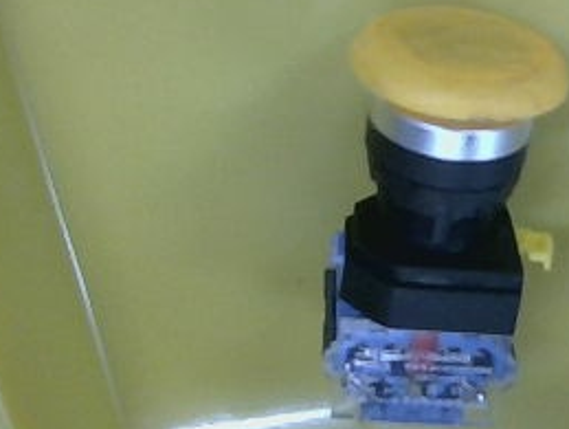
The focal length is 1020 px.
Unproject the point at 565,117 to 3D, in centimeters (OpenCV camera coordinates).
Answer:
(5.7, -1.9, 20.1)

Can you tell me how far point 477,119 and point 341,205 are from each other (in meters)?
0.05

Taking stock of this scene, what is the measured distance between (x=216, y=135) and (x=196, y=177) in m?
0.01

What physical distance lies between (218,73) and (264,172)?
0.077 ft

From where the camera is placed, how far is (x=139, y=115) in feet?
0.68

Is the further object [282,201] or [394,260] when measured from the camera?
[282,201]

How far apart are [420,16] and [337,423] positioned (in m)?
0.10

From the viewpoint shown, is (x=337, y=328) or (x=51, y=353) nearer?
(x=337, y=328)

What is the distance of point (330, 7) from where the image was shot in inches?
7.59

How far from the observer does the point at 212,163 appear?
0.21 m

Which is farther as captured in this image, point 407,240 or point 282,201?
point 282,201

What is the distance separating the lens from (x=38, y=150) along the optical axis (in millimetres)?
212

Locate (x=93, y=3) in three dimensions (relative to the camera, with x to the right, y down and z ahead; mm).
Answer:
(-36, -40, 196)

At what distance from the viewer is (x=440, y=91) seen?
16.8cm

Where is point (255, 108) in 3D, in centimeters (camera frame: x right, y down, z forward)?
(-0.6, -2.1, 20.5)

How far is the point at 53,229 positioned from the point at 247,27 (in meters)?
0.06

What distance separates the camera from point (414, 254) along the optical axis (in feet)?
0.61

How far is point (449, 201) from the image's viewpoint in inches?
7.03

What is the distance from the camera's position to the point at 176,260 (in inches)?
8.80

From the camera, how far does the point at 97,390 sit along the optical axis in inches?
9.36
